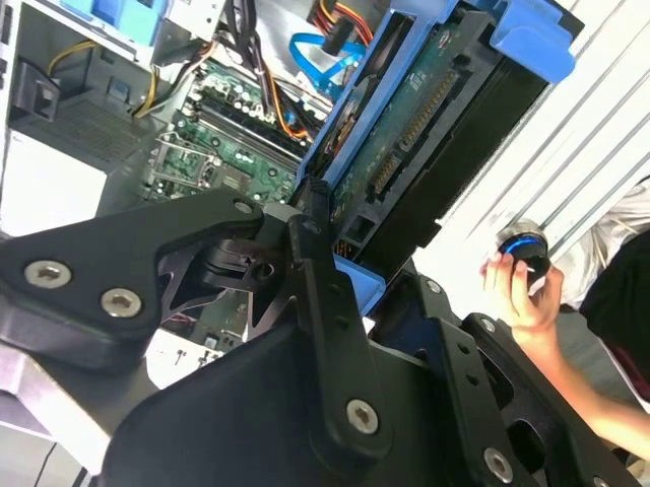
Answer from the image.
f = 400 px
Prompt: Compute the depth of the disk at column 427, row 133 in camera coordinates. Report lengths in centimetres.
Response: Approximately 10.7 cm.

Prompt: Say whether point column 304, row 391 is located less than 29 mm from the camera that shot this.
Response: No.

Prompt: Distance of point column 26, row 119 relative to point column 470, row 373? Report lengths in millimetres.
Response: Approximately 407 mm.

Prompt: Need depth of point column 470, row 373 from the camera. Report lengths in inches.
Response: Approximately 3.4 in.

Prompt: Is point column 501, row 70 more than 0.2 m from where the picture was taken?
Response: No.

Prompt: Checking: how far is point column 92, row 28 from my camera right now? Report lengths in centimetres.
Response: Approximately 27.9 cm.

